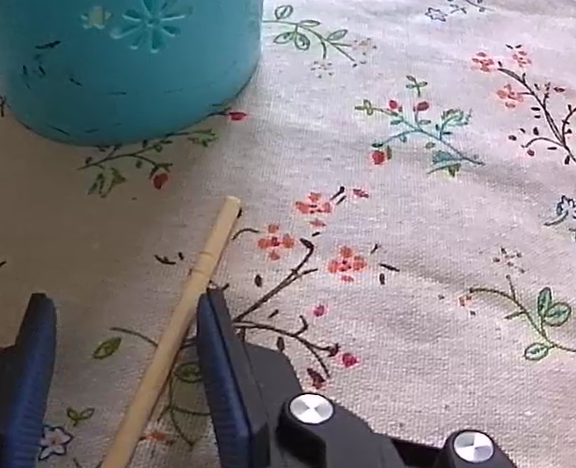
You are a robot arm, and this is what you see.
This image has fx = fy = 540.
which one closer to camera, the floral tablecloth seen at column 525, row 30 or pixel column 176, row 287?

pixel column 176, row 287

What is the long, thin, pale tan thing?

A wooden stick

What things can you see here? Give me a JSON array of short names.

["turquoise container", "thin wooden stick", "floral cloth", "gripper fingers"]

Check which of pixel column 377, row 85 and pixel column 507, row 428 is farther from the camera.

pixel column 377, row 85

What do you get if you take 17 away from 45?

28

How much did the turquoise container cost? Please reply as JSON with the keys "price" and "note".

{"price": null, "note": "The photo doesn't show what the container cost, so I can't tell."}

